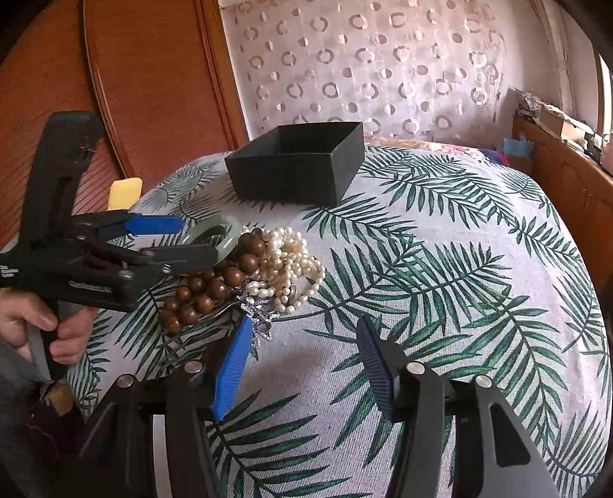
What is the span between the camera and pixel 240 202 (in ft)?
0.908

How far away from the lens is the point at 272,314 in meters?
0.146

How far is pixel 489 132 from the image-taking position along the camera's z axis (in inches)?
55.10

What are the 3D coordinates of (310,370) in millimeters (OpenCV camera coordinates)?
(2, 66, 121)

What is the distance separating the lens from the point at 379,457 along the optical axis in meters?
0.078

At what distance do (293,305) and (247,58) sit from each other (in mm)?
2431

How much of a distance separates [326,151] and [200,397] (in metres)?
0.317

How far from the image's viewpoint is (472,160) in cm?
28.8

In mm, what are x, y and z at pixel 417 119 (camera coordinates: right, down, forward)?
(910, -1078, 1635)

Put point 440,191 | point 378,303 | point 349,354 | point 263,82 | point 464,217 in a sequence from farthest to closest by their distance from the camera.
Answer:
point 263,82 > point 440,191 > point 464,217 > point 378,303 > point 349,354

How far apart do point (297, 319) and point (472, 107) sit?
2.151 metres

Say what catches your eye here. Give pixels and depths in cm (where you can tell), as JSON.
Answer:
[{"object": "wooden panel", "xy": [149, 75]}, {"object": "round table", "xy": [482, 271], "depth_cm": 14.5}]

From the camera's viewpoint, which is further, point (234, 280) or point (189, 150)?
point (189, 150)

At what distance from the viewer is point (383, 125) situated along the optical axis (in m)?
1.782

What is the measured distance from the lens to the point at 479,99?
1.265 m

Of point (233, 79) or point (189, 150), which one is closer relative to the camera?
point (189, 150)

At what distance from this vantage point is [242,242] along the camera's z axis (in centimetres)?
17.5

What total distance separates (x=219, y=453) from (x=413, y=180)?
0.305 metres
